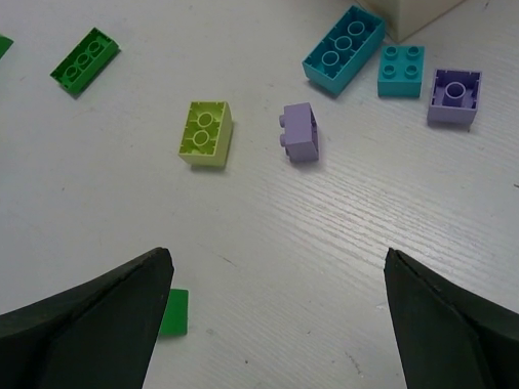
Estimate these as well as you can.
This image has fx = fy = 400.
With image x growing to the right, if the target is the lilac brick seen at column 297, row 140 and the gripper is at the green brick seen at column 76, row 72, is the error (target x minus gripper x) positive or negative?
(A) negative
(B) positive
(B)
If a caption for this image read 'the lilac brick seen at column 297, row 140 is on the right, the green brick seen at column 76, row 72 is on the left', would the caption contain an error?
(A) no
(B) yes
(A)
